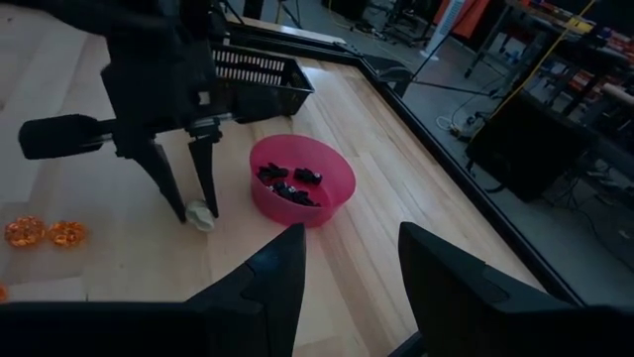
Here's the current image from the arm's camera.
the orange pumpkin at pixel (25, 231) left-right relation to gripper	left
the orange pumpkin at pixel (25, 231) distance to camera (cm)	24.9
